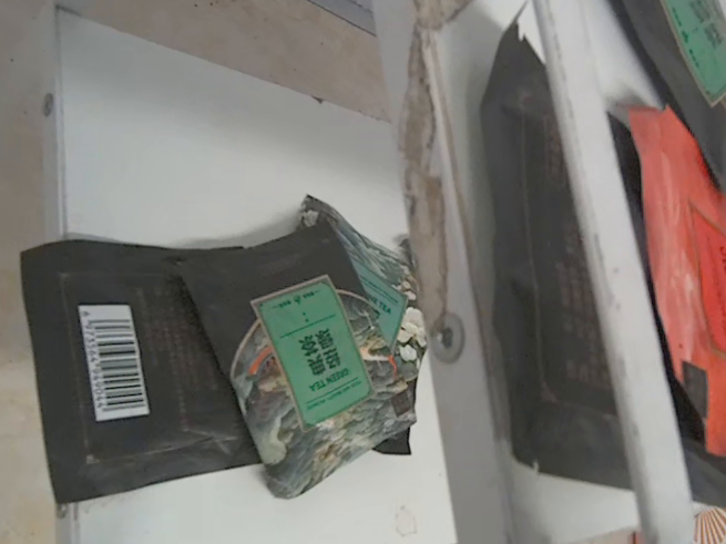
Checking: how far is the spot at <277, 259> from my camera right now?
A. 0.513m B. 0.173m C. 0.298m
C
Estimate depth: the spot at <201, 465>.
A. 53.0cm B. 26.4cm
B
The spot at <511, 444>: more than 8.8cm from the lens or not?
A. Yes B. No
A
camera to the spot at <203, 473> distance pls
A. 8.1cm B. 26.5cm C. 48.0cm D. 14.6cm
B
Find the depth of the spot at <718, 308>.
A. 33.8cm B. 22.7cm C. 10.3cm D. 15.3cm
D
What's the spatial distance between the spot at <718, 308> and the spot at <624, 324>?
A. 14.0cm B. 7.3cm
B
